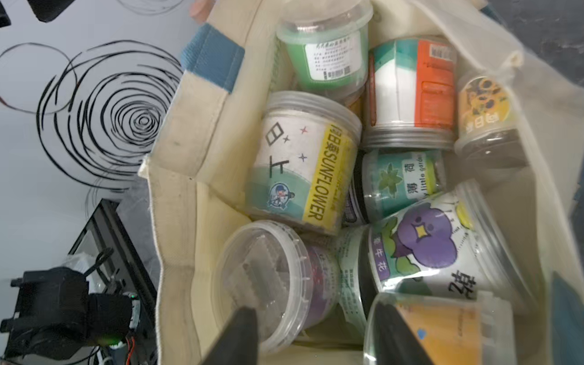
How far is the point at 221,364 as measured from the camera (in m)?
0.075

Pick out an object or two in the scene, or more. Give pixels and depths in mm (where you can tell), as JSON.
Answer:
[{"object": "cream canvas bag", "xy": [191, 206], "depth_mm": 191}, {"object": "clear-lidded jar", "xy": [266, 280]}, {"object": "orange-labelled jar", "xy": [448, 341], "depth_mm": 142}]

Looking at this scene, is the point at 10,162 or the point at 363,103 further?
the point at 10,162

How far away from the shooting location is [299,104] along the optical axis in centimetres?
21.3

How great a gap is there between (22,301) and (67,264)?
1.005 feet

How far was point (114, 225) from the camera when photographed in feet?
2.101

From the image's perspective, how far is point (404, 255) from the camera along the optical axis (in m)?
0.198

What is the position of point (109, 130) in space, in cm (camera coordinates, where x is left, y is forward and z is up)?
(38.5, 66.5, 10.6)

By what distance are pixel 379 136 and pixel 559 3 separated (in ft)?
0.771

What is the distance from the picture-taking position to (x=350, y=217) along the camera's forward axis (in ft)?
0.788

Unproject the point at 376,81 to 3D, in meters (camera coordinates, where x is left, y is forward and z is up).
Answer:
(-0.071, 0.238, 0.079)

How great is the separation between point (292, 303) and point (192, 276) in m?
0.060

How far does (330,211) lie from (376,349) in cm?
12.0

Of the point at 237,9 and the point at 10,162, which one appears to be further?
the point at 10,162

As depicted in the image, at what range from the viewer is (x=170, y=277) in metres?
0.174

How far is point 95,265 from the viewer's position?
1.804ft

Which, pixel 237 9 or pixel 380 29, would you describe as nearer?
pixel 237 9

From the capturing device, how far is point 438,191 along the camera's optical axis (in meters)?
0.232
